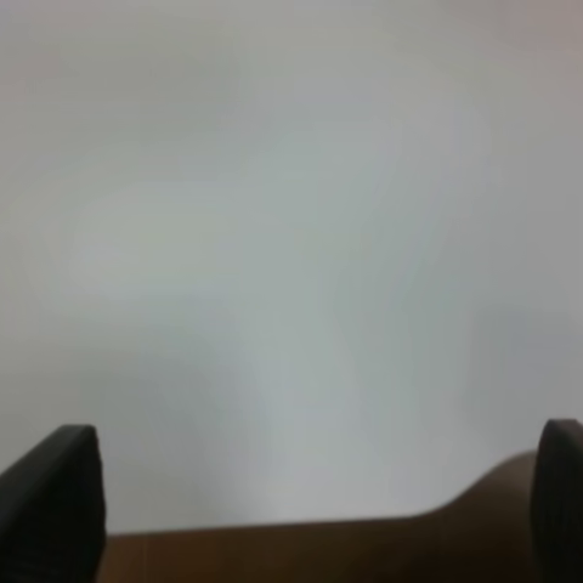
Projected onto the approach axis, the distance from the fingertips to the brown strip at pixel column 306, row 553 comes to 0.143 metres.
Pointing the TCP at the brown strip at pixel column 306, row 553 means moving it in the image down.
